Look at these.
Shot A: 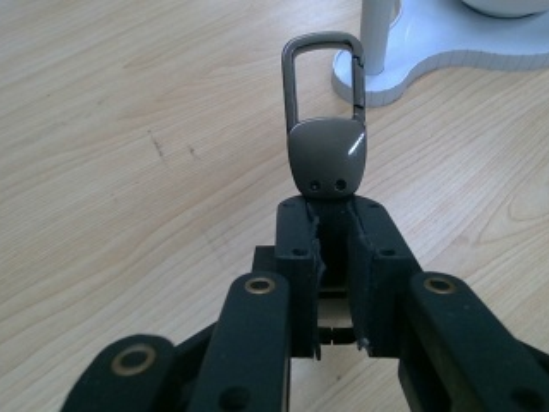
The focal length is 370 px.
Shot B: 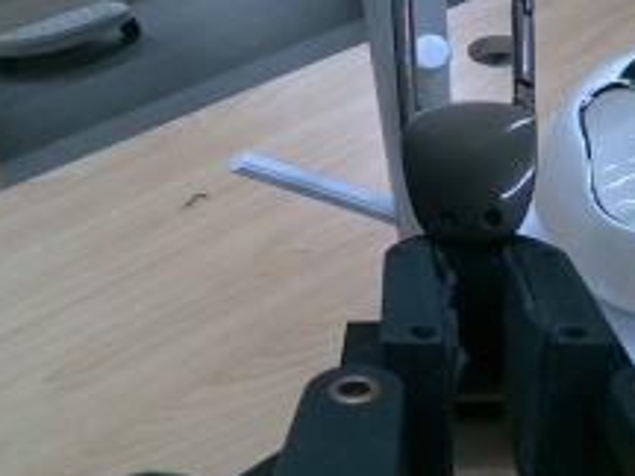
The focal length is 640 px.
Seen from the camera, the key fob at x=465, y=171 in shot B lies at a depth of 108 mm.
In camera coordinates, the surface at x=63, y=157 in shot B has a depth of 1545 mm.
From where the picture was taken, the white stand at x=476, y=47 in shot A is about 279 mm away.
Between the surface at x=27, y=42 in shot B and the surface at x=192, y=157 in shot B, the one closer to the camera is the surface at x=192, y=157 in shot B.
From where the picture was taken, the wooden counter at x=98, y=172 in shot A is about 279 mm away.
